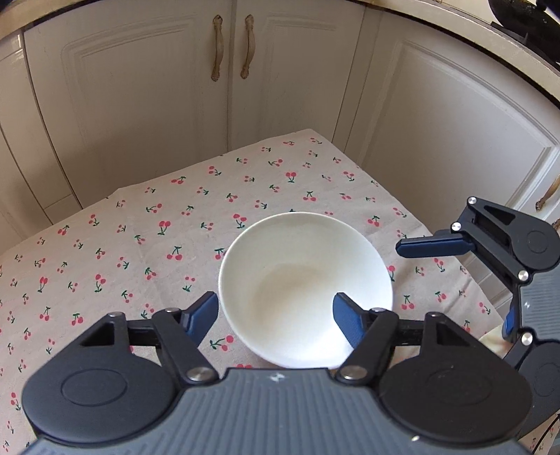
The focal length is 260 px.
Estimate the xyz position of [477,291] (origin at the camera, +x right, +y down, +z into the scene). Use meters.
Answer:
(0.224, 0.063, 0.224)

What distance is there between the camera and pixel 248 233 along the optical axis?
0.177m

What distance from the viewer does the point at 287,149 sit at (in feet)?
1.069

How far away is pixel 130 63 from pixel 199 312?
449mm

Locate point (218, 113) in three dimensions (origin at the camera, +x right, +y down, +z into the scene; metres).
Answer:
(-0.131, -0.269, 0.522)

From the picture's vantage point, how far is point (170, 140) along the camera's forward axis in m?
0.498

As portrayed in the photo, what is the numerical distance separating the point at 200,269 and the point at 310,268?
9.4cm

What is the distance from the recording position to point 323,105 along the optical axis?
68.2 cm

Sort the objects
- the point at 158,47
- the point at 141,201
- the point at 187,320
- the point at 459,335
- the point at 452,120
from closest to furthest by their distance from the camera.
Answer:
the point at 459,335 < the point at 187,320 < the point at 141,201 < the point at 158,47 < the point at 452,120

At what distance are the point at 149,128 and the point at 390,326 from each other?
1.730 ft

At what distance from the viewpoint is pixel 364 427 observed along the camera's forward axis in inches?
1.49

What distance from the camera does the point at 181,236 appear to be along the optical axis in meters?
0.233

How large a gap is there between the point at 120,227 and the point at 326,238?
0.199m

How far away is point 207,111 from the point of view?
501mm

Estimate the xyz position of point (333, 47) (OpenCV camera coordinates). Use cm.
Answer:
(14.2, -48.4, 53.2)

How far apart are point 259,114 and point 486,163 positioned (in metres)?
0.556

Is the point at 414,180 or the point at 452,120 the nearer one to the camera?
the point at 452,120

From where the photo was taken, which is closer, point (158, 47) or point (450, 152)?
point (158, 47)

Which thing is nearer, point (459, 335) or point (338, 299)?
point (459, 335)

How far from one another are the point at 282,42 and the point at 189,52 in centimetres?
21.0

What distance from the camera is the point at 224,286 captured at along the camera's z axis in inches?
6.11

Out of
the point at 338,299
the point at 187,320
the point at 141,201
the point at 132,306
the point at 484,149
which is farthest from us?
the point at 484,149

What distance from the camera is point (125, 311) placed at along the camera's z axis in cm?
18.3
